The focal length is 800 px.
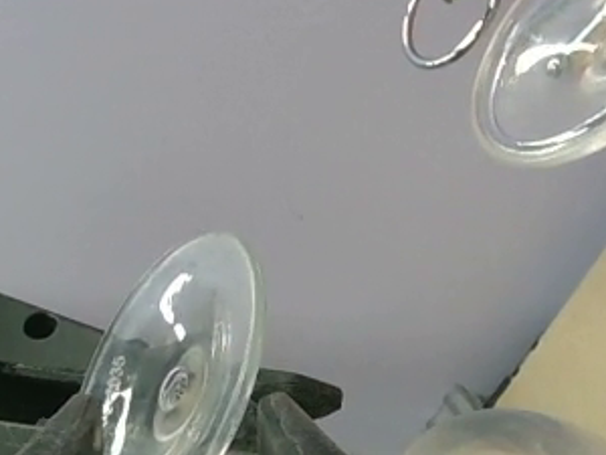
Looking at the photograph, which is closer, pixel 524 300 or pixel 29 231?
pixel 29 231

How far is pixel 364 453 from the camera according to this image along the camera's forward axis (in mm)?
804

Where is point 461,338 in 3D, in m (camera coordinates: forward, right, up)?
(0.761, 0.146, -0.105)

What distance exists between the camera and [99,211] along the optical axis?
0.67 meters

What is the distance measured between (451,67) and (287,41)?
13.1 centimetres

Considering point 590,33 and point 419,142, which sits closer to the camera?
point 590,33

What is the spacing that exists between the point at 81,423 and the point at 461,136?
1.960ft

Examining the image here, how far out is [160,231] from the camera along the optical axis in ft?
2.23

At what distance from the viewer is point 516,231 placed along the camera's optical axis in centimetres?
72.4

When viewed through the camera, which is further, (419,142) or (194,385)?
(419,142)

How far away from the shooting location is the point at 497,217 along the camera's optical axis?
2.352 ft

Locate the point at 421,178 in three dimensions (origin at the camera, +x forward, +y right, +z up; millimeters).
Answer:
(694, 96, 38)

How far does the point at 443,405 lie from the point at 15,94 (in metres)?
0.48

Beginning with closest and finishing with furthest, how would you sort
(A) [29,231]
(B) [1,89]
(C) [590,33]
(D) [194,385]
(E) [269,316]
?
(D) [194,385], (C) [590,33], (B) [1,89], (A) [29,231], (E) [269,316]

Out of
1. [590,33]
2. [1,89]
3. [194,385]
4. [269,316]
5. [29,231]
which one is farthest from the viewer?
[269,316]

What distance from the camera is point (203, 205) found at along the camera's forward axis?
676 mm

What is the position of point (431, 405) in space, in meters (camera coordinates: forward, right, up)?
(0.787, 0.124, -0.175)

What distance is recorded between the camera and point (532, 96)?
203 mm

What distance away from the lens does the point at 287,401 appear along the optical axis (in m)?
0.14

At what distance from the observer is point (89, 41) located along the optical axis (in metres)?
0.61

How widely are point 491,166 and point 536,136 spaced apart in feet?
1.69

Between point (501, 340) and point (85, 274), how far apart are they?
38.9cm

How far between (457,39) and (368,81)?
0.240 feet
